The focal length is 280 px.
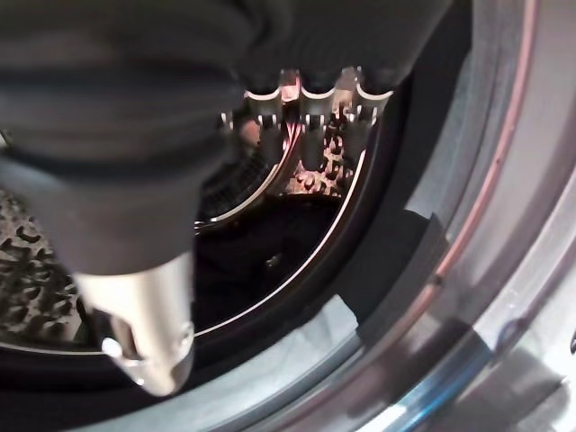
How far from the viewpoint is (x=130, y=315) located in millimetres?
74

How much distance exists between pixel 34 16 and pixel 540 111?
0.589 feet

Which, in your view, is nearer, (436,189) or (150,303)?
(150,303)

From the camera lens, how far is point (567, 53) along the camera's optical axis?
4.65 inches

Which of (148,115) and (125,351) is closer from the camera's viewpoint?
(148,115)

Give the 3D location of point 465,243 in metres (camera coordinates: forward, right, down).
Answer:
(0.153, 0.103, 0.007)

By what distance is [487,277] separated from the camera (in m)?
0.168

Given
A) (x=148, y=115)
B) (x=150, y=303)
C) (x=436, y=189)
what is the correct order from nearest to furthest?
1. (x=148, y=115)
2. (x=150, y=303)
3. (x=436, y=189)

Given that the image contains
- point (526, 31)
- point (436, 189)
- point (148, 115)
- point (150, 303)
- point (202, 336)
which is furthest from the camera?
point (202, 336)

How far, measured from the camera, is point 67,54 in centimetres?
4.1

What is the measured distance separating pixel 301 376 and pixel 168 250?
5.67 inches

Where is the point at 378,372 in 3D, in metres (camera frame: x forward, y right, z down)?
(0.178, 0.065, 0.089)

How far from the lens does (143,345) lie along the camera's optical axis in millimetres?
81

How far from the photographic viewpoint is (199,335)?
24.4cm

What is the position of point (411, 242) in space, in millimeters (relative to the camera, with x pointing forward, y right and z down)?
(164, 79, 7)

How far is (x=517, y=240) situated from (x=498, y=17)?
0.376 ft

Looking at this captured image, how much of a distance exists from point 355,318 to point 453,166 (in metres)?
0.102

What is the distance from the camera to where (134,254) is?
65mm

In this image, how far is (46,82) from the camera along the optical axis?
1.65 inches

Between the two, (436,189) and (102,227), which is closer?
(102,227)

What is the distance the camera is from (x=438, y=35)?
136 millimetres

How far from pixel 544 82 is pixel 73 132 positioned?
0.571ft

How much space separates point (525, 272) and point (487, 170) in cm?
7.8
